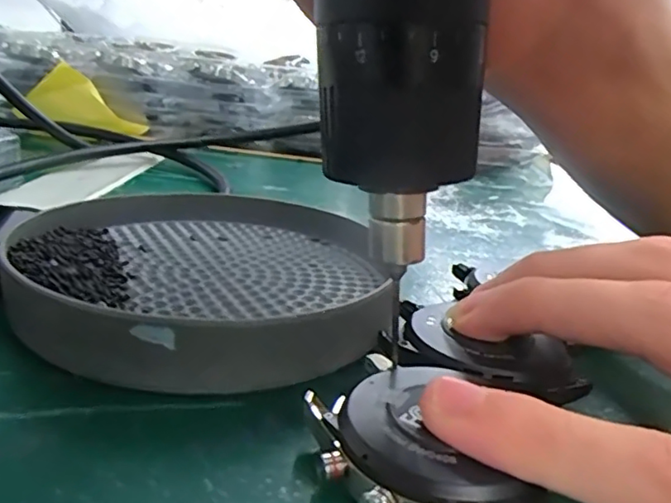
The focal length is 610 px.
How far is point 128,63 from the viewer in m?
0.439

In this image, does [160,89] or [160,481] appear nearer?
[160,481]

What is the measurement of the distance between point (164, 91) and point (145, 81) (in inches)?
0.56

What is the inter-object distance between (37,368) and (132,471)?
0.150 ft

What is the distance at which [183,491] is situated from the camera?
11.2cm

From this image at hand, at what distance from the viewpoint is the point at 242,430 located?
131mm

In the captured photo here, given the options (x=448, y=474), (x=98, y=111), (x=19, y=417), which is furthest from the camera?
(x=98, y=111)

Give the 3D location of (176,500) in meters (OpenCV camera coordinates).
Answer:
(-0.028, 0.044, 0.109)

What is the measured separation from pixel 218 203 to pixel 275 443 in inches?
5.26

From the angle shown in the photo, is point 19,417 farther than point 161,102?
No

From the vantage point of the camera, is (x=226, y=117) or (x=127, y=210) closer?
(x=127, y=210)

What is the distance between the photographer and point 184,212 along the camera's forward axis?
9.38 inches

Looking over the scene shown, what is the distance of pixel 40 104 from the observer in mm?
430

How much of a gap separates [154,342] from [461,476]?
0.071 m

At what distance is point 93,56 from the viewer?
44.6 centimetres

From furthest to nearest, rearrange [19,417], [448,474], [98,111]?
[98,111], [19,417], [448,474]

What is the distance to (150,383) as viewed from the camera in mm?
138

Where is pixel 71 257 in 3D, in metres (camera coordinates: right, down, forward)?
(-0.077, 0.002, 0.180)

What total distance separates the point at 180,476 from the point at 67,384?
0.044m

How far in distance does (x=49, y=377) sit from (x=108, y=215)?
0.090 metres

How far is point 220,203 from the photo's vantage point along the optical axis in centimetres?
24.2

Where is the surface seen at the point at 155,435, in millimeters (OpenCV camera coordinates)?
(-38, 39, 128)

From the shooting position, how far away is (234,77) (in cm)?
44.1
